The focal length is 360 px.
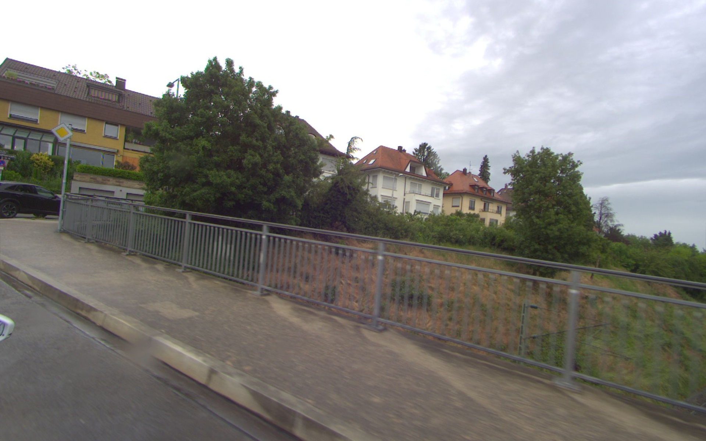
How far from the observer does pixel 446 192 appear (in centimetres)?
7151

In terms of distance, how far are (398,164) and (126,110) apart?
125ft

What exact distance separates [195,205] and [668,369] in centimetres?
3883

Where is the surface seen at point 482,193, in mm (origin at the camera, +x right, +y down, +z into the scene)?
(25623, -7204, 72862)

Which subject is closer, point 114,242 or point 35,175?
point 114,242

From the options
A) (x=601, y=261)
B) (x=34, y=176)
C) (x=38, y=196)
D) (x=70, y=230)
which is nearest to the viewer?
(x=70, y=230)

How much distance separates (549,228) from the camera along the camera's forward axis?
102ft

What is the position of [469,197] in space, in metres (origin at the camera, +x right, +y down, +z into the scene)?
(21.86, -5.99, 69.16)

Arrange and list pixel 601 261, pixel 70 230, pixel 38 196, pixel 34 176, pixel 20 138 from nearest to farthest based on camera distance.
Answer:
pixel 70 230 < pixel 38 196 < pixel 34 176 < pixel 20 138 < pixel 601 261

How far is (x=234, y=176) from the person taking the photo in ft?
53.7

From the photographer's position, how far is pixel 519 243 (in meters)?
34.2

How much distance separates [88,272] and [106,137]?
114 feet

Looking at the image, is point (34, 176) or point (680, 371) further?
point (680, 371)

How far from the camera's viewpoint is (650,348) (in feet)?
111

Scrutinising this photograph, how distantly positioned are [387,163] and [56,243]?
167 ft

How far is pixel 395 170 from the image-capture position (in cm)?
5587

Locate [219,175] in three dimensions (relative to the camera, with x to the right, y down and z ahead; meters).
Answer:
(-6.00, -2.36, 16.11)

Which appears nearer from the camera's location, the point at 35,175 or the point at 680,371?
the point at 35,175

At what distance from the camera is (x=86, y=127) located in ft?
110

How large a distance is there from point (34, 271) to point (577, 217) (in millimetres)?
37348

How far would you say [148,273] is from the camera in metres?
7.00

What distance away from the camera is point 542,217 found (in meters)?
31.9

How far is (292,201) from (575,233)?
24348 mm
